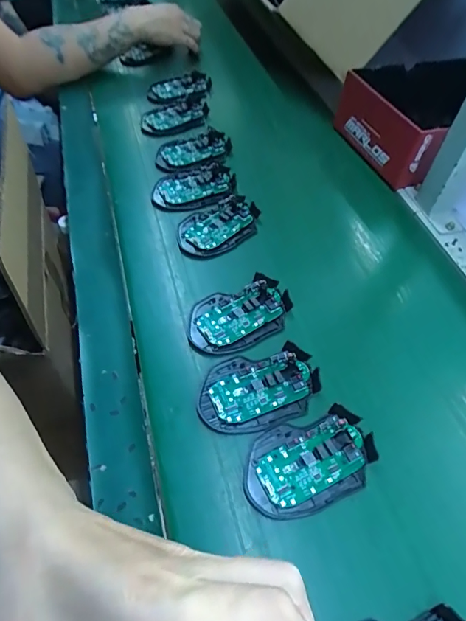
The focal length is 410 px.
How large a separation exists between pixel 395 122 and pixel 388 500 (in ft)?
1.550

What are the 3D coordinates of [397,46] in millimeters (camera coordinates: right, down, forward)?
(246, -394, 621)

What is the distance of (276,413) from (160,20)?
762 mm

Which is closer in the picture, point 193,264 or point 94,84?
point 193,264

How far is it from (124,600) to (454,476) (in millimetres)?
320

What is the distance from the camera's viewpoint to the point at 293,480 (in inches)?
13.43

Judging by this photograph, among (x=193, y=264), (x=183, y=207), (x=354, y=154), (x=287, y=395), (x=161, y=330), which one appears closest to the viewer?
(x=287, y=395)

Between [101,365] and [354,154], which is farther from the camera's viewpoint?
[354,154]

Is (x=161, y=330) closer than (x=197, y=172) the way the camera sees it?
Yes

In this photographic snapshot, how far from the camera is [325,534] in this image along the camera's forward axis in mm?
326

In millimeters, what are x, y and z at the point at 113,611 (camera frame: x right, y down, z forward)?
(-39, 99, 136)

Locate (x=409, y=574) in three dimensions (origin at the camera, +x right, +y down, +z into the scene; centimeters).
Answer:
(13.4, 20.0, 31.4)

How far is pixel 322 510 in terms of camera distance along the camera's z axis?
334 mm

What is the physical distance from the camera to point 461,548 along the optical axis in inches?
12.85

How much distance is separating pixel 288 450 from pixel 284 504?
1.67 inches

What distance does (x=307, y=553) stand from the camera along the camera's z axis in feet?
1.039

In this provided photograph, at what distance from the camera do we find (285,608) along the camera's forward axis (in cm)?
13.9

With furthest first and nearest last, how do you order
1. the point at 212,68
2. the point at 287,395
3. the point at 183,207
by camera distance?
the point at 212,68 → the point at 183,207 → the point at 287,395

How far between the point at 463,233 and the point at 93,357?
49.1cm

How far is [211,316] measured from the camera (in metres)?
0.435

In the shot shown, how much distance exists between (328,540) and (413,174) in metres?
0.481

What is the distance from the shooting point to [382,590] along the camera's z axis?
1.003 feet

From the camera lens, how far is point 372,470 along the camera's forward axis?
13.92 inches
